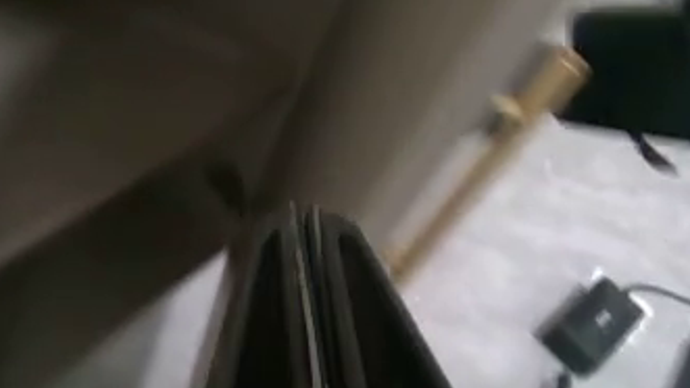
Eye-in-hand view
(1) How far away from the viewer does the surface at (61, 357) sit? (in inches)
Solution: 25.6 in
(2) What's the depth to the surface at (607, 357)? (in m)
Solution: 1.196 m
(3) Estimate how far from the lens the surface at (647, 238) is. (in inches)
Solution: 58.5 in
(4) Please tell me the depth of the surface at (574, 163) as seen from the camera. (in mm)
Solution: 1542 mm
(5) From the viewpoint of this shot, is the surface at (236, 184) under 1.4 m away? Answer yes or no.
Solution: yes
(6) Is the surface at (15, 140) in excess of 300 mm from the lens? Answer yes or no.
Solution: yes
